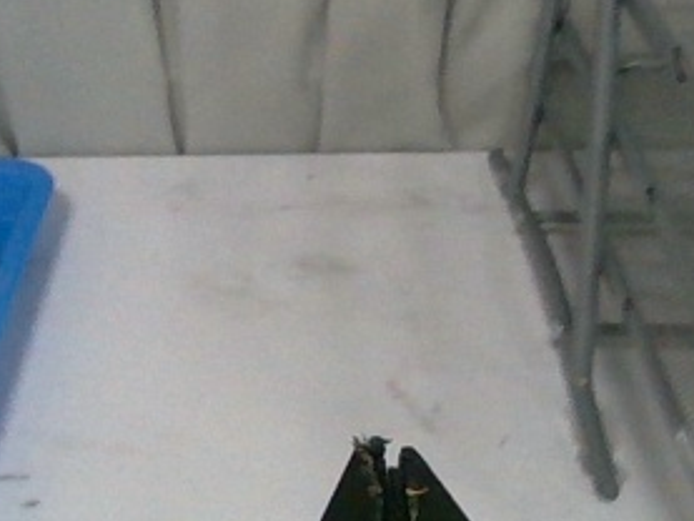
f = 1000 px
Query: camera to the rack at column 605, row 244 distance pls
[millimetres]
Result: about 447mm
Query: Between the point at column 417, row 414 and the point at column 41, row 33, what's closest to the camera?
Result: the point at column 417, row 414
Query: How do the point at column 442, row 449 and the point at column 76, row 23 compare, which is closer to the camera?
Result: the point at column 442, row 449
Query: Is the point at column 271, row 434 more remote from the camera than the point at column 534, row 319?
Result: no
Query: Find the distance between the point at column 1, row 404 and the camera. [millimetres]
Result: about 464mm
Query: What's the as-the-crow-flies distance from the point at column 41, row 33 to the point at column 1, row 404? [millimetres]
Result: about 231mm
